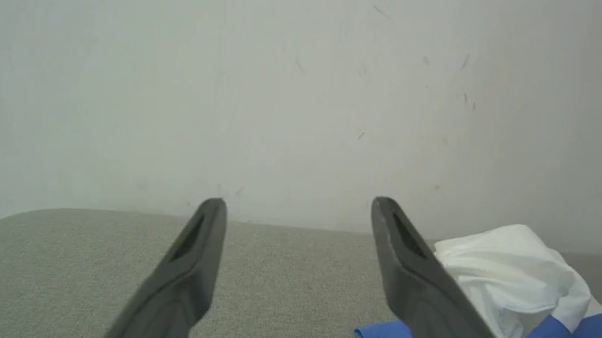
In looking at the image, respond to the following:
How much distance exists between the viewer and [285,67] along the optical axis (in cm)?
60.0

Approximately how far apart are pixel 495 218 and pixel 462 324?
0.710 metres

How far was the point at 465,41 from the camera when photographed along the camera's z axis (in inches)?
22.76

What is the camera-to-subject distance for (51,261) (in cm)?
41.3

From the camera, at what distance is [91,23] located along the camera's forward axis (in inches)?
22.93

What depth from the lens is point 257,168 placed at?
661 millimetres

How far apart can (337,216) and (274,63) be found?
29.2cm

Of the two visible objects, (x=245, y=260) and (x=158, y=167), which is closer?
(x=245, y=260)

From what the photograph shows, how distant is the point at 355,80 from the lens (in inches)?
23.78

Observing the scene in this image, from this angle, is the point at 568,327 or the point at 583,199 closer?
the point at 568,327

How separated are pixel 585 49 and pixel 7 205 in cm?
104.5

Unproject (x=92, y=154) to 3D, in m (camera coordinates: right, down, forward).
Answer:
(-0.361, -0.025, 0.657)

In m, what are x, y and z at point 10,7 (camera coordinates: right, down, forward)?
(-0.444, -0.247, 0.576)

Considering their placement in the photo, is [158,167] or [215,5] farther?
[158,167]

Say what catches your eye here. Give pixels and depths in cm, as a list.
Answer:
- garment (512, 278): 27.5 cm

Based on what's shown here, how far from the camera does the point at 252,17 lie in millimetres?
574

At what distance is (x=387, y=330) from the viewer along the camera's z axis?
337 millimetres

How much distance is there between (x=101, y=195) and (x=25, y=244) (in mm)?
243
